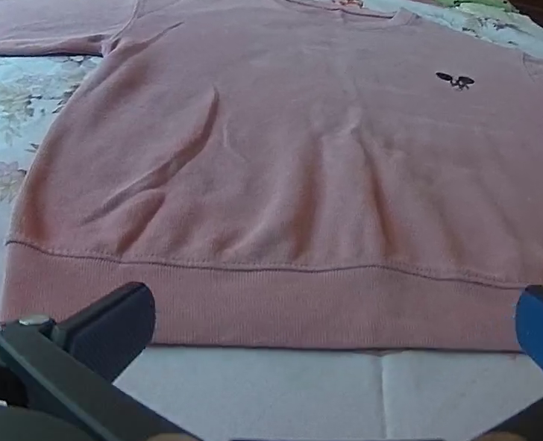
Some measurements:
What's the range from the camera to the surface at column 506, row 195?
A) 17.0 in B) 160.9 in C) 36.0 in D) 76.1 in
A)
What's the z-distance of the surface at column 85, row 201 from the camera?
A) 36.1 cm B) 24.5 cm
A)
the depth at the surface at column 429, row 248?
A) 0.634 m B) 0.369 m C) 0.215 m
B)
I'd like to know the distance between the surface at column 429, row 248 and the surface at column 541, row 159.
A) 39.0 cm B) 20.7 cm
B)
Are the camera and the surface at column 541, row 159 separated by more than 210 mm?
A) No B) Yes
B)
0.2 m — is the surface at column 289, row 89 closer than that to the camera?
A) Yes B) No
B)
